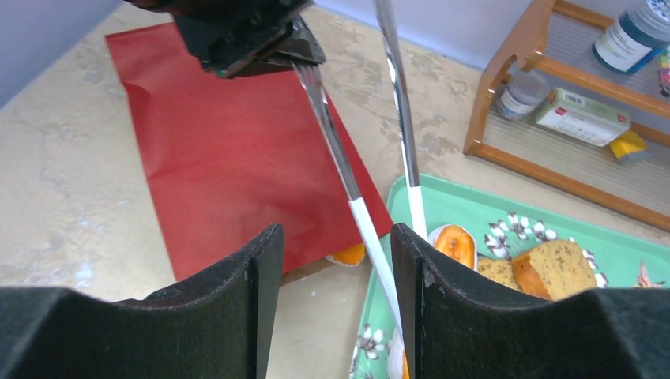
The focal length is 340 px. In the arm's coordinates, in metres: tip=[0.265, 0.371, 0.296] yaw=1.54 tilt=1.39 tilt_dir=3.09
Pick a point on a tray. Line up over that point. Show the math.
Tray: pixel (508, 225)
Going straight down, the gripper lands at: (314, 320)
Offset right in the image ≈ 0.267 m
Offset up in the image ≈ 0.130 m
Image right, in the arm's axes = (cos(yaw), sin(yaw)) = (cos(1.54), sin(1.54)) = (0.031, 1.000)
Image up, in the arm's axes = (-sin(yaw), cos(yaw)) = (-1.000, 0.031)
Move = offset right × image right + offset up × image up = 0.267 × (0.031, 1.000) + 0.130 × (-1.000, 0.031) = (-0.122, 0.271) m
Target = tip + move = (0.265, 0.371) + (-0.122, 0.271) = (0.143, 0.642) m
Distance to move = √((-0.122)² + 0.271²) = 0.297 m
Lined up before the move (within 0.02 m)? 0.297 ≥ 0.02, so no
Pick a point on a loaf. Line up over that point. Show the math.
Loaf: pixel (552, 270)
Going straight down, the gripper lands at: (314, 320)
Offset right in the image ≈ 0.287 m
Offset up in the image ≈ 0.056 m
Image right, in the arm's axes = (cos(yaw), sin(yaw)) = (cos(1.54), sin(1.54)) = (0.031, 1.000)
Image up, in the arm's axes = (-sin(yaw), cos(yaw)) = (-1.000, 0.031)
Move = offset right × image right + offset up × image up = 0.287 × (0.031, 1.000) + 0.056 × (-1.000, 0.031) = (-0.047, 0.289) m
Target = tip + move = (0.265, 0.371) + (-0.047, 0.289) = (0.218, 0.660) m
Distance to move = √((-0.047)² + 0.289²) = 0.293 m
Lined up before the move (within 0.02 m)? 0.293 ≥ 0.02, so no
